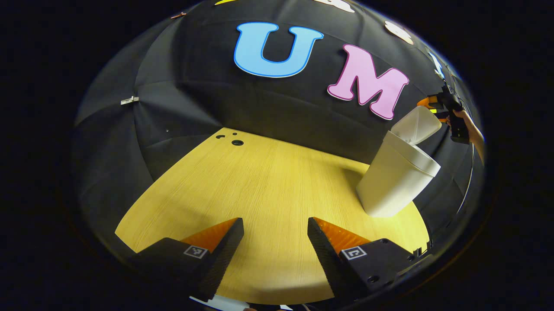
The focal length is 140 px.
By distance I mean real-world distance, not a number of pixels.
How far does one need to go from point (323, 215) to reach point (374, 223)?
21.0 cm

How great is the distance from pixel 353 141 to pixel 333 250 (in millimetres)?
642

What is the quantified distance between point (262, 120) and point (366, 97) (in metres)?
0.478

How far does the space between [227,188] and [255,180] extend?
93mm

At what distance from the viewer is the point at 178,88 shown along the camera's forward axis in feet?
1.400

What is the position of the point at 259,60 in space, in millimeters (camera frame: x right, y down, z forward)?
(-64, -418, 389)

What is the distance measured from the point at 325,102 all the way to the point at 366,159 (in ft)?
1.309

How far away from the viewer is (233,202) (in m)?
0.325

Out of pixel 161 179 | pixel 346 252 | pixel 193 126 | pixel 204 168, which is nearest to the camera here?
pixel 346 252

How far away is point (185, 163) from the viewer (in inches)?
15.43

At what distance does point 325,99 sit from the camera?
48.6cm

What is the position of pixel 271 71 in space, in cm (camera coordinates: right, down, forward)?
(-2.2, -37.2, 41.9)

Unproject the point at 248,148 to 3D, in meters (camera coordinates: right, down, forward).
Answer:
(-0.119, -0.052, 0.567)

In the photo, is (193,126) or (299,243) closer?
(299,243)

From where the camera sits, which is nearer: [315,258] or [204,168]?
[315,258]

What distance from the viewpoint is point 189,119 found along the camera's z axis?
535mm

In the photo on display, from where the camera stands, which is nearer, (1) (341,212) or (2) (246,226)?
(2) (246,226)

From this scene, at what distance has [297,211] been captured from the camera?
34.9 centimetres

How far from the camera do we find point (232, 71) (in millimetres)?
422

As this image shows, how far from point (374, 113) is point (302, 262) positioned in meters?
0.670

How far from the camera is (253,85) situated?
466 millimetres

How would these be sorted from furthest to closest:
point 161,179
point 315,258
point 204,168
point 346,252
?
1. point 204,168
2. point 161,179
3. point 315,258
4. point 346,252

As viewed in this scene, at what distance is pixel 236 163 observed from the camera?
467mm
